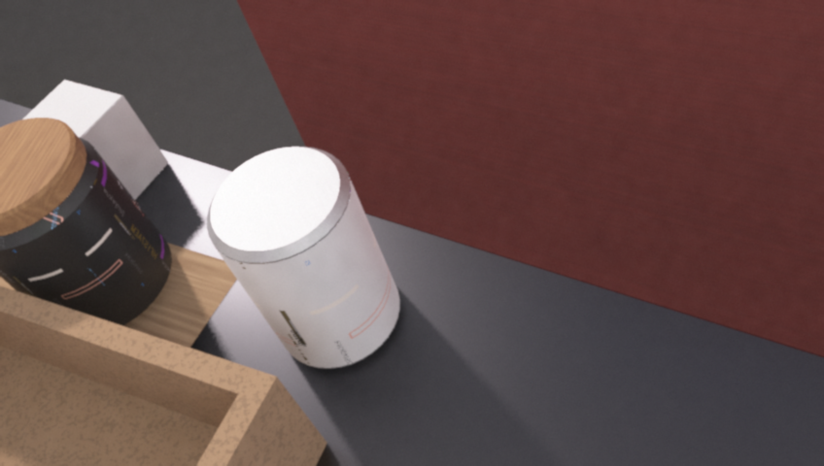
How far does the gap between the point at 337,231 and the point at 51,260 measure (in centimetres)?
17.9

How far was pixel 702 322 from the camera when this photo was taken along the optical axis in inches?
15.75

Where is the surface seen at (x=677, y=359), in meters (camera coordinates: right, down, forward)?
(0.136, 0.065, 0.390)

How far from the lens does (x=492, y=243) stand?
109.1cm

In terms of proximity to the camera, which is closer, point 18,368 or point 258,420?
point 258,420

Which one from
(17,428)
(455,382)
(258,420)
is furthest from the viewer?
(17,428)

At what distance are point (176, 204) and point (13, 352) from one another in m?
0.143

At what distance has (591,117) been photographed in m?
0.795

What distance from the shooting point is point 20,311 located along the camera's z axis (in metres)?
0.412

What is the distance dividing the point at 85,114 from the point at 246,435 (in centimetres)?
29.4

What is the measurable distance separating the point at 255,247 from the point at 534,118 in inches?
21.48

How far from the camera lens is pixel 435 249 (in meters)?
0.470

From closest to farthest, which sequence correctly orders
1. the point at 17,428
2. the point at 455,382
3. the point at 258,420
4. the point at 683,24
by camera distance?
the point at 258,420 < the point at 455,382 < the point at 17,428 < the point at 683,24

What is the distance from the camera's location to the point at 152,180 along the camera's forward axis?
22.41 inches

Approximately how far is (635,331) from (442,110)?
0.550 meters

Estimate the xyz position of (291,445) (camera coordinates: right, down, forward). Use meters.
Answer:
(-0.059, 0.104, 0.373)

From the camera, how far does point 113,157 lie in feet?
1.752

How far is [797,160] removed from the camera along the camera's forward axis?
70.3 centimetres

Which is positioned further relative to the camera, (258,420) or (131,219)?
(131,219)

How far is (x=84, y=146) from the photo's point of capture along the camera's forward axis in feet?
1.443

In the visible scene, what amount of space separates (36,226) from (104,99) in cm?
14.7

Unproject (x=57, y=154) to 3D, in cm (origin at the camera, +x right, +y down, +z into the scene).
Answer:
(-19.4, -4.3, 42.0)

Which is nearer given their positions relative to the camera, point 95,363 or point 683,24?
point 95,363
